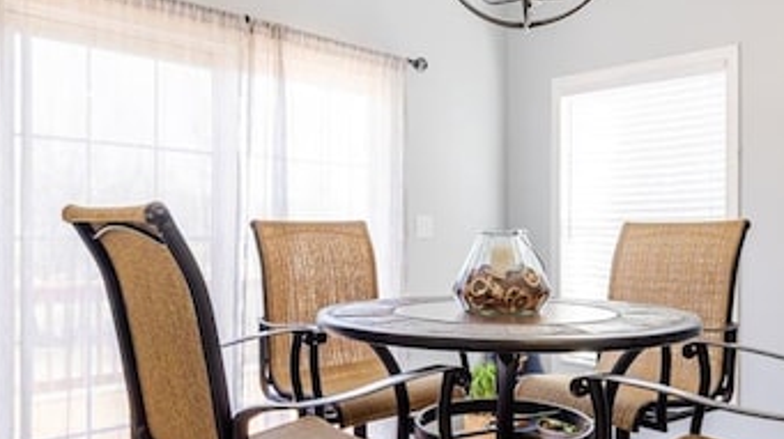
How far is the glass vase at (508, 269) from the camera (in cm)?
177.4
